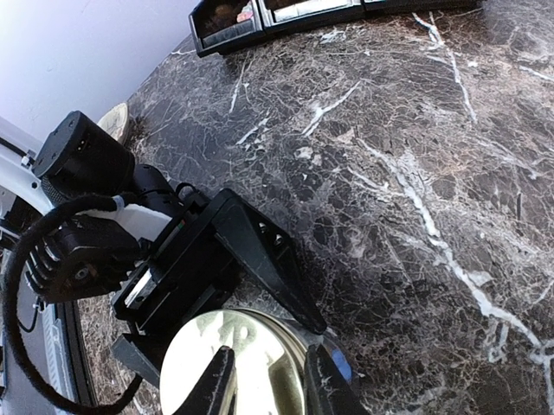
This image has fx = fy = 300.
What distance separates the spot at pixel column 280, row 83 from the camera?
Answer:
289 mm
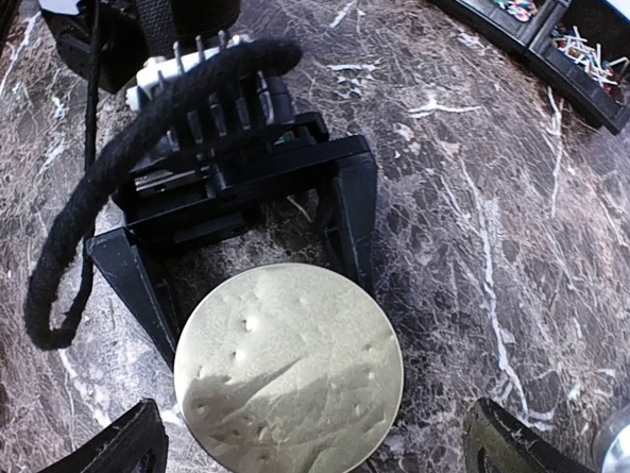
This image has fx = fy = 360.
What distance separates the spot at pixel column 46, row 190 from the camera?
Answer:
201 mm
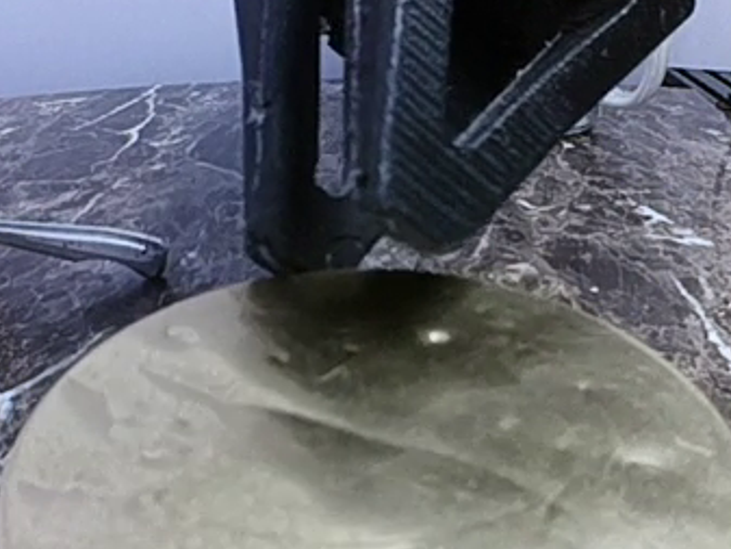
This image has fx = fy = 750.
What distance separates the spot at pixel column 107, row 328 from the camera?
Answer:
230 mm
